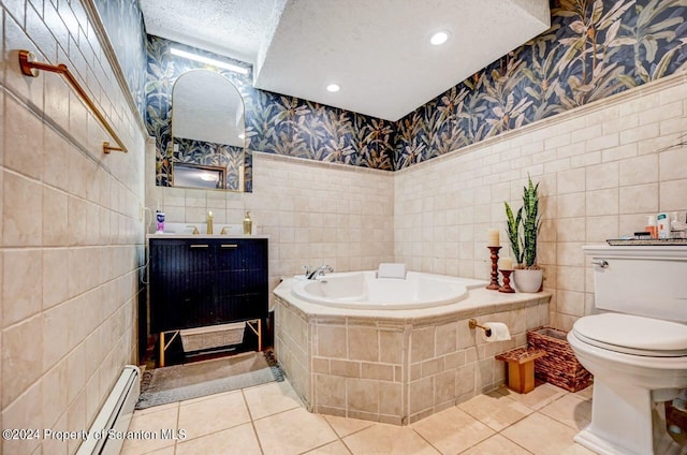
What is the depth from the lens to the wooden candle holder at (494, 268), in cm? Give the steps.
Opposite edges: (494, 246), (493, 290)
True size across the line of sight ≈ 34.6 cm
Size in pixels = √((494 - 493)² + (290 - 246)²) = 44 px
Focal length ≈ 280 px
Depth = focal length · true size / size in pixels = 280 · 34.6 / 44 = 220.2 cm
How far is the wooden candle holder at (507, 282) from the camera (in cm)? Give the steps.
Opposite edges: (506, 269), (506, 293)
True size across the line of sight ≈ 17.6 cm
Size in pixels = 293 - 269 = 24 px
Depth = focal length · true size / size in pixels = 280 · 17.6 / 24 = 205.3 cm
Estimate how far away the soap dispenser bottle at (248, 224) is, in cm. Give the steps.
Opposite edges: (247, 211), (247, 234)
True size across the line of sight ≈ 21.5 cm
Size in pixels = 234 - 211 = 23 px
Depth = focal length · true size / size in pixels = 280 · 21.5 / 23 = 261.7 cm
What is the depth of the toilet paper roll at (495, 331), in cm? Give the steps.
Opposite edges: (484, 332), (510, 332)
True size across the line of sight ≈ 14.8 cm
Size in pixels = 510 - 484 = 26 px
Depth = focal length · true size / size in pixels = 280 · 14.8 / 26 = 159.4 cm
